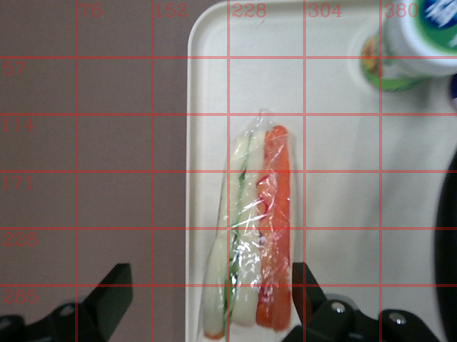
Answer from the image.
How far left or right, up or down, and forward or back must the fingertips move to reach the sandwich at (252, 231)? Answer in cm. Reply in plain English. 2.2 cm right, 1.4 cm up and 1.7 cm forward to get there.
